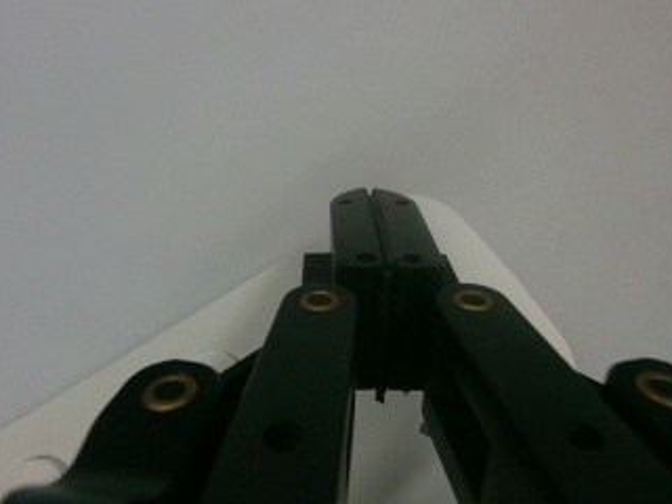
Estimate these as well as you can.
the surface at column 568, row 305 distance from viewpoint: 14 cm
the surface at column 301, row 47 rearward offset from the surface at column 589, row 227: 3 cm
depth reading for the surface at column 106, row 124: 17 cm
larger camera distance the surface at column 463, row 473 or the surface at column 61, row 202: the surface at column 61, row 202
camera range to the surface at column 458, row 70: 18 cm
true distance the surface at column 458, row 70 to the surface at column 61, row 202: 16 cm
